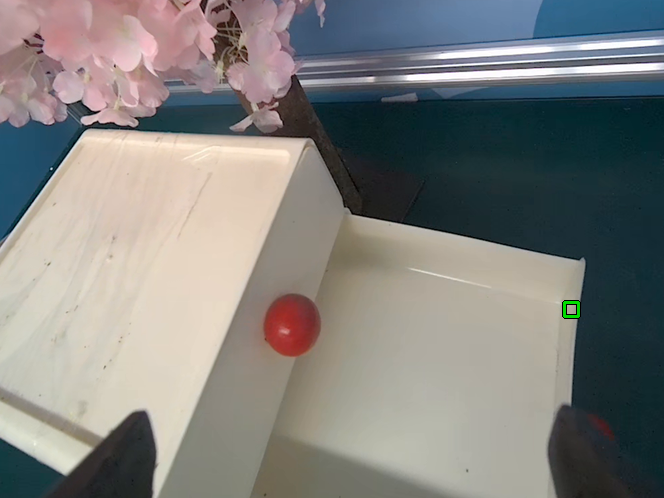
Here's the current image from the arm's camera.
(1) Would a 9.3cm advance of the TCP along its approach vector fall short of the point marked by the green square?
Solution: Yep.
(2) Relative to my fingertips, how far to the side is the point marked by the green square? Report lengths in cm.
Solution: 14.2 right
